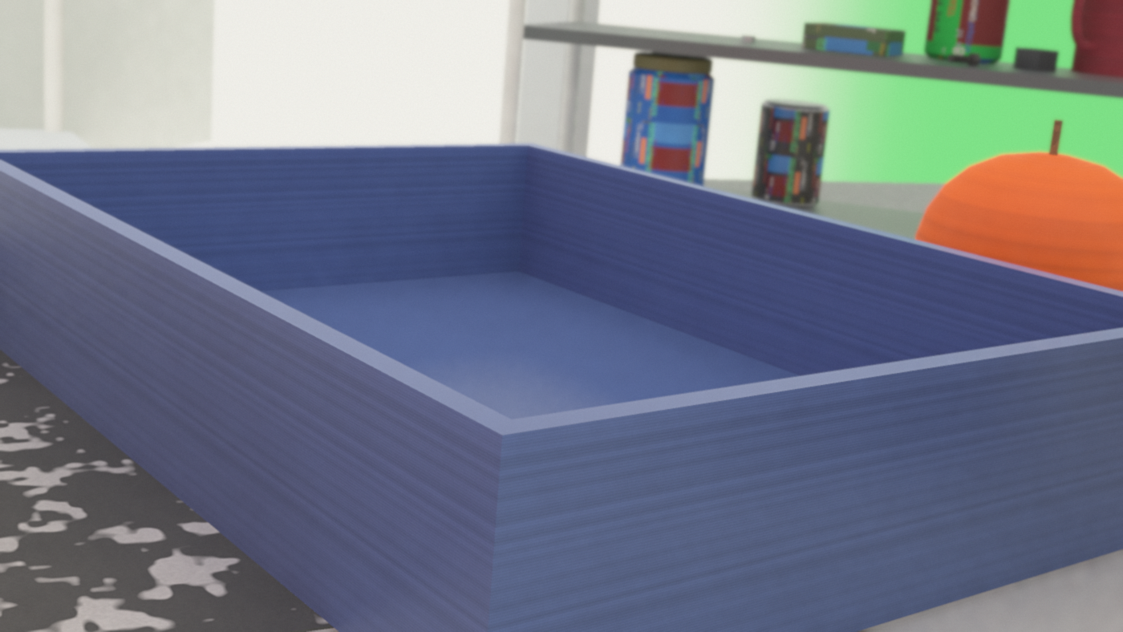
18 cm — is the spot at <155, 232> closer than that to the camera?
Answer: no
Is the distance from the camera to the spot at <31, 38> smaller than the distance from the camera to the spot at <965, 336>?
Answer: no
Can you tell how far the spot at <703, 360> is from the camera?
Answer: 41.7 cm, roughly.
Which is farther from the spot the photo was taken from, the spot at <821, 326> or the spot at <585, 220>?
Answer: The spot at <585, 220> is deeper.
